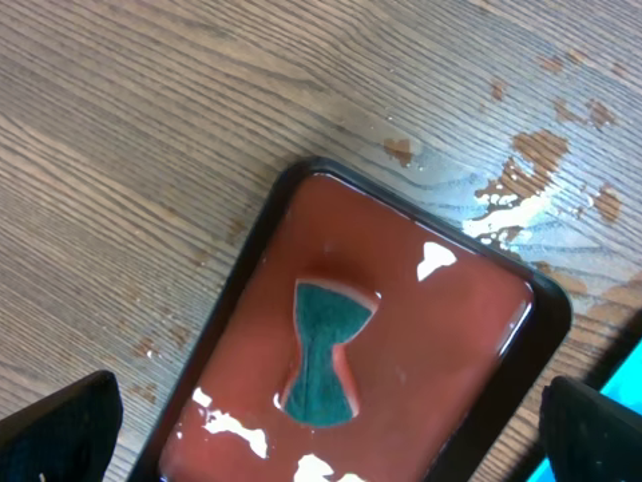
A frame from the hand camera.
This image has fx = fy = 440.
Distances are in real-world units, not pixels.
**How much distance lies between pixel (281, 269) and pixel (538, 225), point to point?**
16.9 centimetres.

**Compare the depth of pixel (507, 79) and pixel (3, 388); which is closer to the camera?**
Pixel (507, 79).

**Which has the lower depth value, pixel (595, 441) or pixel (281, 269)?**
Pixel (595, 441).

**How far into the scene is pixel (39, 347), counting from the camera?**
32.1 centimetres.

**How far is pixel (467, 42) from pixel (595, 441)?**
25.1 centimetres.

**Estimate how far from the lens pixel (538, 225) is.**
27.5 centimetres.

